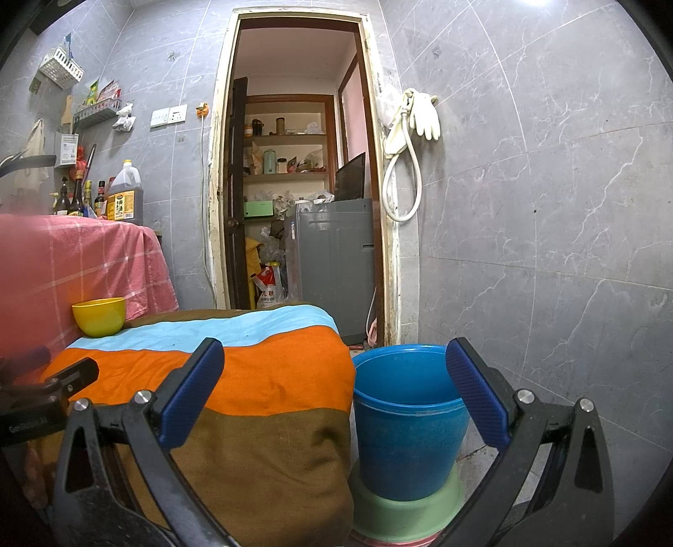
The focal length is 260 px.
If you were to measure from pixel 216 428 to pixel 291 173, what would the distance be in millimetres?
2258

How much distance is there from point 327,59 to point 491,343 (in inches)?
93.22

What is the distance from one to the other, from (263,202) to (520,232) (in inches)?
74.41

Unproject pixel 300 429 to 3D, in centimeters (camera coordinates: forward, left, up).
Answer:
(20.7, 2.9, -15.2)

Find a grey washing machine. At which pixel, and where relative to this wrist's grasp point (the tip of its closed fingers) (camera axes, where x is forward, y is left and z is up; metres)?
(332, 257), offset (1.284, -0.006, 0.093)

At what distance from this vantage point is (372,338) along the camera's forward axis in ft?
4.672

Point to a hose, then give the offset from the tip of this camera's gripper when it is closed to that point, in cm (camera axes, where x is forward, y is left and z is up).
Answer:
(418,174), offset (79.2, -33.8, 39.9)

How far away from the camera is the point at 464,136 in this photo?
0.693m

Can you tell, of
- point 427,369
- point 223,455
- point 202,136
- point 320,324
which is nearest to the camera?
point 223,455

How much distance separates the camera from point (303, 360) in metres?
0.296

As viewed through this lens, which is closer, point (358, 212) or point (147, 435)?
point (147, 435)

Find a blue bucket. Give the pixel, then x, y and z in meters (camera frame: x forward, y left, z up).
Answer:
(410, 417), at (0.310, -0.112, -0.212)

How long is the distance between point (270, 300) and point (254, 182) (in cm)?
108.4

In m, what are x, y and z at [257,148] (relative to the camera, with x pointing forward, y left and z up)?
(2.123, 0.680, 1.087)

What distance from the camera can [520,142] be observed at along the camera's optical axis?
47.9cm

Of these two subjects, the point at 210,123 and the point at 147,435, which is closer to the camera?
the point at 147,435

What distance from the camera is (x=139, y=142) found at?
78.6cm

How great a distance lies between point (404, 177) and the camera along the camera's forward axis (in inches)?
41.15

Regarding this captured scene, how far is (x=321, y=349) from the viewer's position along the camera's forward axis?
31.5cm

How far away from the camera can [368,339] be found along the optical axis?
145.0 centimetres
